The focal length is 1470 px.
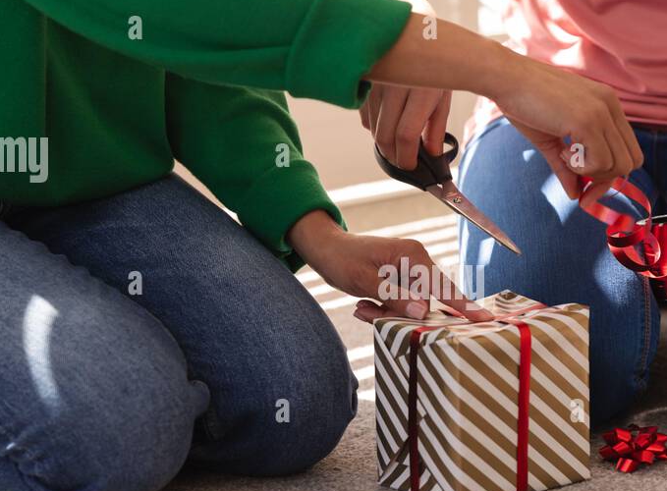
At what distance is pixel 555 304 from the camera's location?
4.38ft

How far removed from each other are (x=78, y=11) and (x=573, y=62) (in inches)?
22.6

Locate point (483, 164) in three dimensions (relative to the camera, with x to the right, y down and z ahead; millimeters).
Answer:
(146, -79, 1428)

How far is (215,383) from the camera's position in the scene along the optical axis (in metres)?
1.24

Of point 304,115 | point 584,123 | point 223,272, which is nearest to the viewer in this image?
point 584,123

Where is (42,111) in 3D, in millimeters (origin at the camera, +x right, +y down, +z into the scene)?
(-229, -105, 1188)

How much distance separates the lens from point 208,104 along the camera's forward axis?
53.0 inches

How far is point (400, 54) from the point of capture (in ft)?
3.41

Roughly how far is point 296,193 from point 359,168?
1.08 metres

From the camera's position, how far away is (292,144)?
54.3 inches

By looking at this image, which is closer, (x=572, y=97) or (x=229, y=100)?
(x=572, y=97)

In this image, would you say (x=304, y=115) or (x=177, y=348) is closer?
(x=177, y=348)

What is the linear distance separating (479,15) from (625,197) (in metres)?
1.16

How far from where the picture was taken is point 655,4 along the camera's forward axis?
143 cm

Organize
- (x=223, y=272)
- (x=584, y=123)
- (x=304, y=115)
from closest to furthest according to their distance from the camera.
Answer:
(x=584, y=123), (x=223, y=272), (x=304, y=115)

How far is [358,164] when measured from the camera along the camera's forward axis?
2.39 meters

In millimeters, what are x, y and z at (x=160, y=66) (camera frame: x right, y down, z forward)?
(-122, -127, 1063)

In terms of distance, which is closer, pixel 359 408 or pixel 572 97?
pixel 572 97

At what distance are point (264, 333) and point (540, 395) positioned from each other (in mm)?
240

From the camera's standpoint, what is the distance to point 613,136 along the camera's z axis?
1.07 metres

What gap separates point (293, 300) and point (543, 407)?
24 cm

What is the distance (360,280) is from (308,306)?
2.2 inches

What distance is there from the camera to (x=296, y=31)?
1.02m
